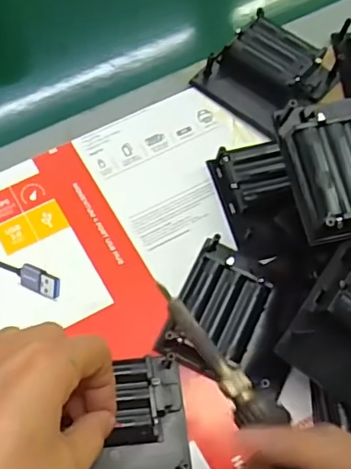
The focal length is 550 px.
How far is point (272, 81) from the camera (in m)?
0.381
